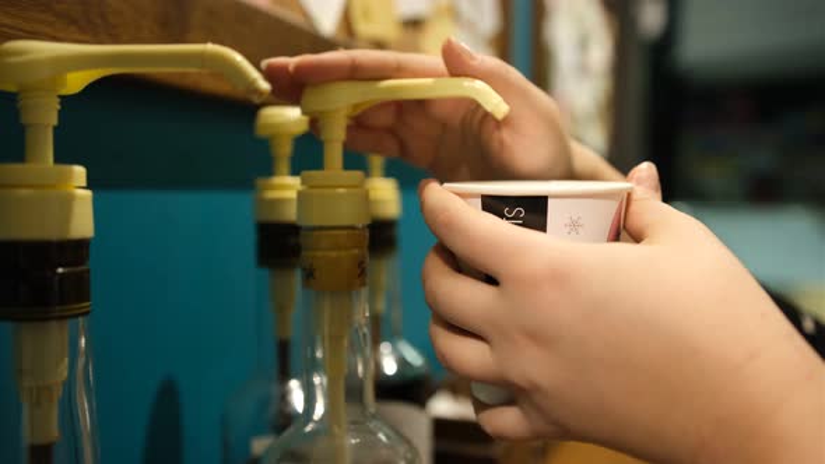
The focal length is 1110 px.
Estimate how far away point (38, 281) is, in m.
0.47
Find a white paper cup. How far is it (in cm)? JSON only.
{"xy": [547, 217], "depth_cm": 52.4}
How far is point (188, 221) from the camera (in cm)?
71.1
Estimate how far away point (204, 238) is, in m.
0.73
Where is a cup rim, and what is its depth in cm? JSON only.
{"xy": [539, 187], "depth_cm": 52.1}
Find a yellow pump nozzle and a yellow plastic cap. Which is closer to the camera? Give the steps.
Yellow pump nozzle: at (280, 203), depth ≈ 65.9 cm
Yellow plastic cap: at (333, 199), depth ≈ 56.0 cm
Compare the depths: 56.0 < 65.9
Closer to the camera: yellow plastic cap
